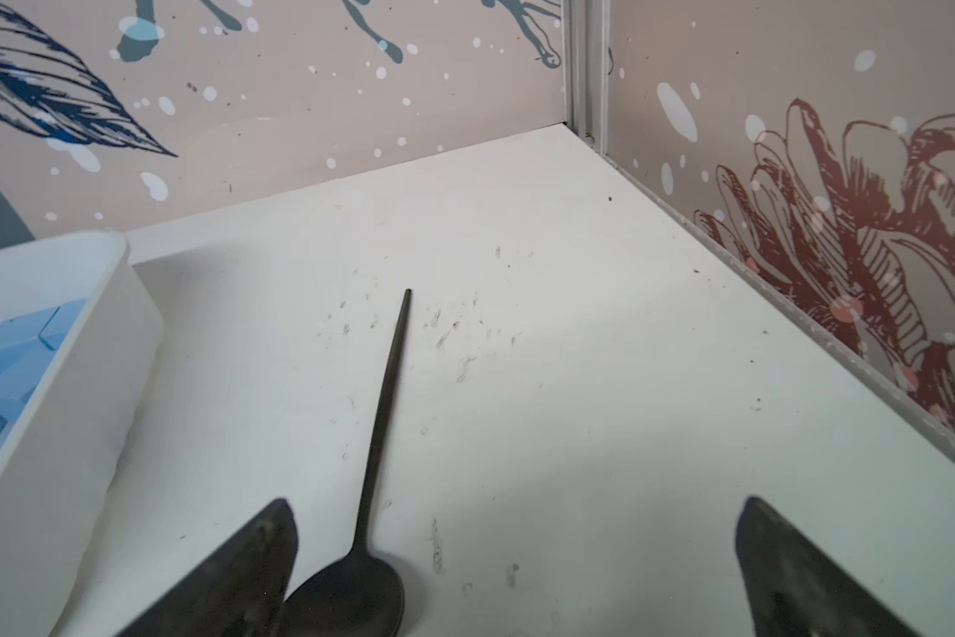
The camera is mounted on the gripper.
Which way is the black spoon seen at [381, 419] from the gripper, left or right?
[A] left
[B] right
A
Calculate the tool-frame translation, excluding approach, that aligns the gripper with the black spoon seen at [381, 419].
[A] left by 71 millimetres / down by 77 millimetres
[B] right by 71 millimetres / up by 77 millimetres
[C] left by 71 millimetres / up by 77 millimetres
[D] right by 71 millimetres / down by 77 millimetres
A
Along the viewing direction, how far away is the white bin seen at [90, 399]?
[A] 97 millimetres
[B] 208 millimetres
B
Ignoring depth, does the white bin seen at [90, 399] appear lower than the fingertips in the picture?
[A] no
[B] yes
A
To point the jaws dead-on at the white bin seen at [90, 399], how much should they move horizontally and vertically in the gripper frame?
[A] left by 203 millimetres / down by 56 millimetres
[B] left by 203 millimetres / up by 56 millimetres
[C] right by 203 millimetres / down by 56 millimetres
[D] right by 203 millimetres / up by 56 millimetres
A
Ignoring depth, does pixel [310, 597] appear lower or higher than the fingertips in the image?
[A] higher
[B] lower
B
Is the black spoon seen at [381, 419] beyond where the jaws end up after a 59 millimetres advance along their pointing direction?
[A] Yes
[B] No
A
